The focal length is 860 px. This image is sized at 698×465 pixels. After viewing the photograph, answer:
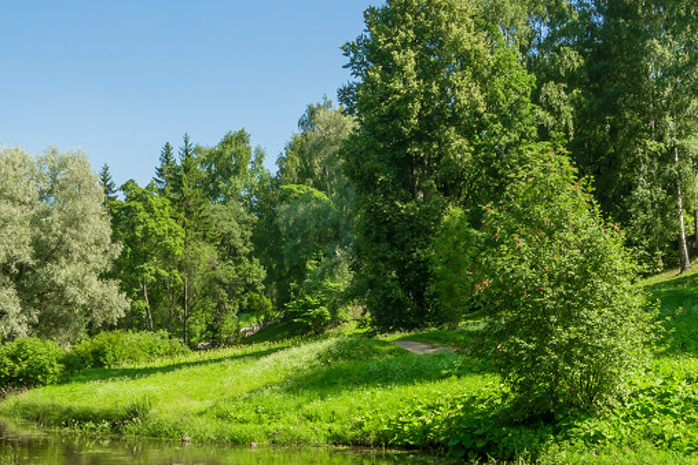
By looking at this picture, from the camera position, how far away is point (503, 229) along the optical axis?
2115 cm

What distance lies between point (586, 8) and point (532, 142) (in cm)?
919

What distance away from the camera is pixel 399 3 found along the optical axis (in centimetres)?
4125

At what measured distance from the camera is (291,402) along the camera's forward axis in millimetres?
26507

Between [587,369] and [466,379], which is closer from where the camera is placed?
[587,369]

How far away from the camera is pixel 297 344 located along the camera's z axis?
4305 centimetres

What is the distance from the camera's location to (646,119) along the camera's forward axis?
38.5 m

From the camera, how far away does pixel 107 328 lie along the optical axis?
57.7 meters

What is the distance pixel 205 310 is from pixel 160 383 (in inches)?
1133

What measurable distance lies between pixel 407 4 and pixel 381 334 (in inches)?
606

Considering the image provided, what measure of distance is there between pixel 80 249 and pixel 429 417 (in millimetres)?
34735

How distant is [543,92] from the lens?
39288mm

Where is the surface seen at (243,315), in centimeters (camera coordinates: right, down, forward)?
(-872, 713, 7247)

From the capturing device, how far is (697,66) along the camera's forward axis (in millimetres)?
35445

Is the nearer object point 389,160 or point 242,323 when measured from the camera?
point 389,160

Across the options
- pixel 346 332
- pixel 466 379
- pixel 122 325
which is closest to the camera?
pixel 466 379

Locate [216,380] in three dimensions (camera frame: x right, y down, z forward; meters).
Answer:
(-4.92, 5.57, 32.02)

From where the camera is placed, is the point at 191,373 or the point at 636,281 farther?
the point at 191,373

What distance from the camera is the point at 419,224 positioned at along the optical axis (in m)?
38.3

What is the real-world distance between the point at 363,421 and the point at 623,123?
22399mm

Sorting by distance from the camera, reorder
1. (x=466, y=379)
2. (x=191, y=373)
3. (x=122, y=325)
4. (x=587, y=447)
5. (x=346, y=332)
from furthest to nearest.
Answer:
(x=122, y=325), (x=346, y=332), (x=191, y=373), (x=466, y=379), (x=587, y=447)

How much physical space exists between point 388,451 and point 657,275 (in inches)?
904

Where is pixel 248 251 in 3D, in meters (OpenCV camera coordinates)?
(-8.16, 1.70, 71.40)
